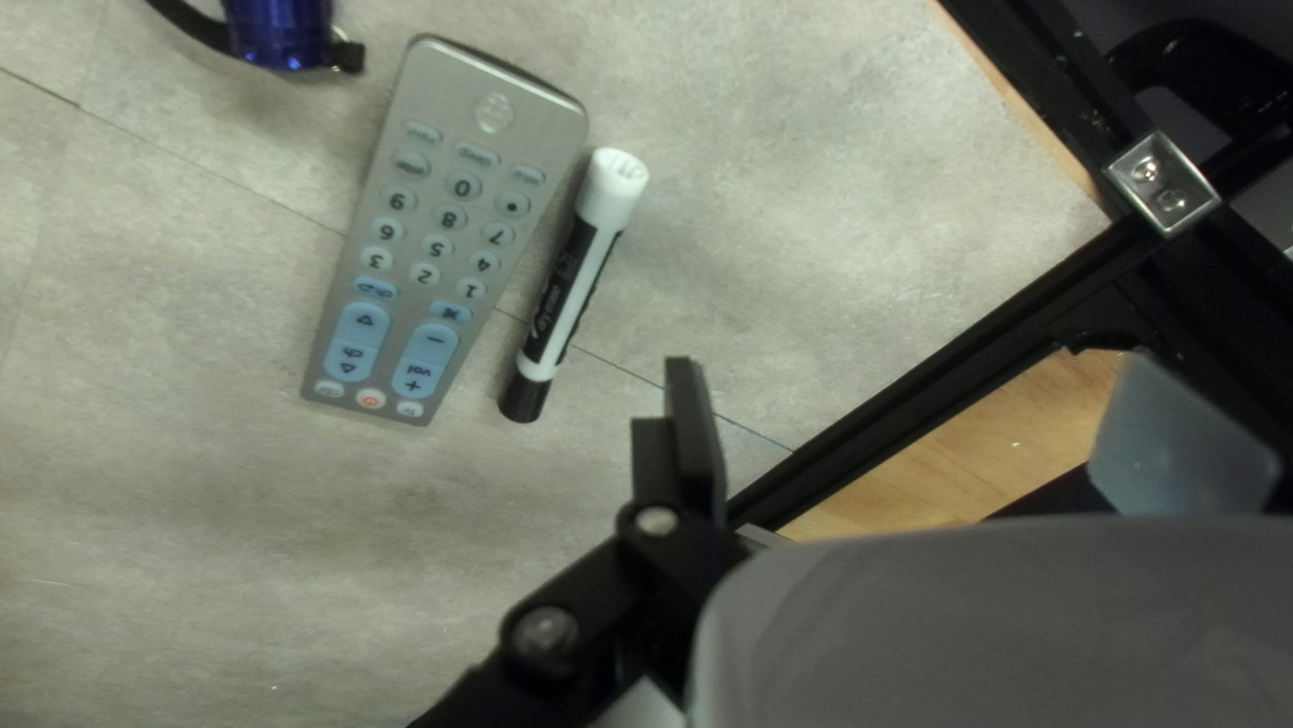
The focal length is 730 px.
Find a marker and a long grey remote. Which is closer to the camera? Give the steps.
Marker: pixel (617, 175), depth ≈ 21.6 cm
Long grey remote: pixel (482, 132), depth ≈ 18.9 cm
Comparison: 18.9 < 21.6
Closer: long grey remote
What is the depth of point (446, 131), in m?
0.189
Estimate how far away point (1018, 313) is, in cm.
28.4
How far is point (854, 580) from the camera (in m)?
0.077
